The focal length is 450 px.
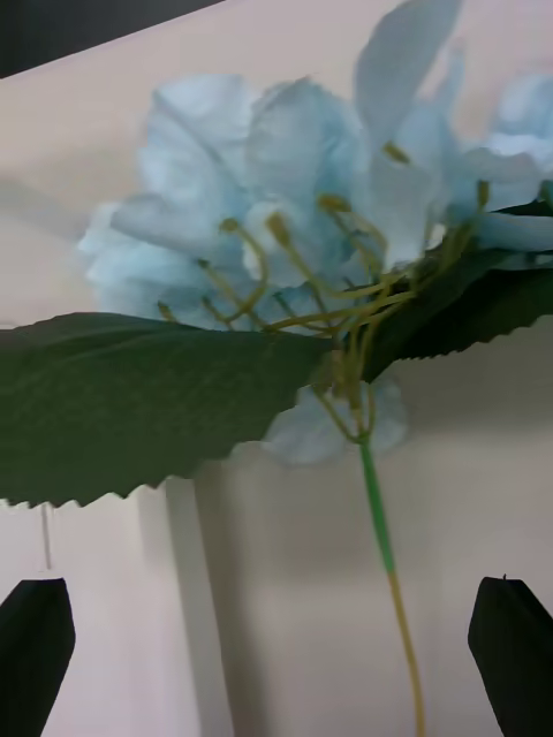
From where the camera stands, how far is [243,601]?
0.19 metres

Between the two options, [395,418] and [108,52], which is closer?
[395,418]

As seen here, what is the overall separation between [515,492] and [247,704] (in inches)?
5.56

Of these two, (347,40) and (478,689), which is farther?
(347,40)

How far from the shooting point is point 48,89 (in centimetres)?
27.2

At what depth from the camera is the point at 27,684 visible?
83 millimetres

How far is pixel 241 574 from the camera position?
7.71 inches

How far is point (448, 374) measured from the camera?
0.20 m

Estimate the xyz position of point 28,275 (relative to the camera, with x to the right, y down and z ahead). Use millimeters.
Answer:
(-135, -51, 246)

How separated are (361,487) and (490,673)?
4.04 inches

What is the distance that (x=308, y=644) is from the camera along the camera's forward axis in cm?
18.6

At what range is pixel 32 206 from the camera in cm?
25.6

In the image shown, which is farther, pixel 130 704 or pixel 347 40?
pixel 347 40

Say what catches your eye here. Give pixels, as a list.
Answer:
- broad leaf (138,404)

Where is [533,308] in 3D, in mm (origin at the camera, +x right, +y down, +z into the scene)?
(77, -18, 133)

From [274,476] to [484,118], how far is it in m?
0.20

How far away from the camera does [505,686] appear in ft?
0.29
